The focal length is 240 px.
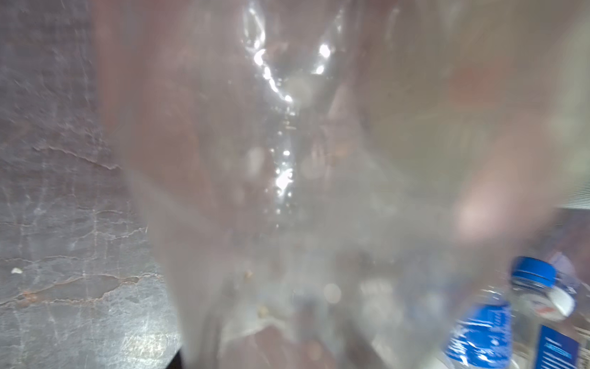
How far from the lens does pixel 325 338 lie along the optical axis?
0.299 ft

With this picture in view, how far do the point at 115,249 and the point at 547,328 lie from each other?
0.361 m

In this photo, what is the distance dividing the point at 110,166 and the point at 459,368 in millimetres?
323

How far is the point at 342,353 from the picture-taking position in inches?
2.84

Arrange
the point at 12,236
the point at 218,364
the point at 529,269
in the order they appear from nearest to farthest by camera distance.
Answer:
the point at 218,364 → the point at 12,236 → the point at 529,269

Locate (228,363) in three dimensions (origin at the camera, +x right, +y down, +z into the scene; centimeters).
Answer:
(-2.2, 5.5, 7.6)

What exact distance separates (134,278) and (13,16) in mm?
207

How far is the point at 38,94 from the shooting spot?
0.167 meters

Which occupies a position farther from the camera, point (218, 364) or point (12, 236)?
point (12, 236)

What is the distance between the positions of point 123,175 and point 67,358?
12.9 cm

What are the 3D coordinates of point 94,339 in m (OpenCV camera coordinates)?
(-0.149, 0.108, 0.165)

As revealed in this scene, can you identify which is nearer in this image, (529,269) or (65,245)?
(65,245)

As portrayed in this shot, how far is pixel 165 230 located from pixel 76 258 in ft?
0.208

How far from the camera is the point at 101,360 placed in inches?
6.50

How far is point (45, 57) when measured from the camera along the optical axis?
170 mm

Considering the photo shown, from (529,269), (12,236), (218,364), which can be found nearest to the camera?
(218,364)

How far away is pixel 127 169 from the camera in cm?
18.2

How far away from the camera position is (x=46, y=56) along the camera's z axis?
170 millimetres

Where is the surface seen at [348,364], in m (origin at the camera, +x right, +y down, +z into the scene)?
(0.016, 0.050, 0.072)

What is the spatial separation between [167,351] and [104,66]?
0.720 ft

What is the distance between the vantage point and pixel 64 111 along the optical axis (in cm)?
17.1

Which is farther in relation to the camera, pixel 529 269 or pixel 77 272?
pixel 529 269

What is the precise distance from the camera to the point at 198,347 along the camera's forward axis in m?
0.072
